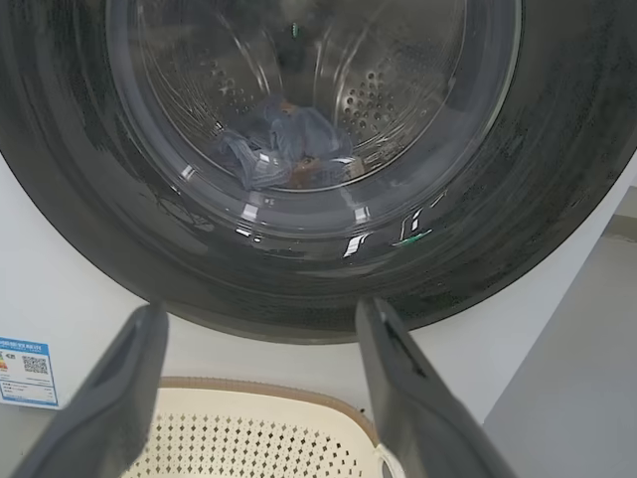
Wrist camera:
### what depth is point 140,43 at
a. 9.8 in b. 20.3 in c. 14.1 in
c

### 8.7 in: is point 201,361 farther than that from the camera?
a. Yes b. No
a

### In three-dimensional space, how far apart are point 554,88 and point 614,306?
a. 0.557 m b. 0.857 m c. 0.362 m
b

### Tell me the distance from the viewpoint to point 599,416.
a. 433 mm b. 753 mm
b

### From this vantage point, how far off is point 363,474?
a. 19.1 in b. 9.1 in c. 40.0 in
a

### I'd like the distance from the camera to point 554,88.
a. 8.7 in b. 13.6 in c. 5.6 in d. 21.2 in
b

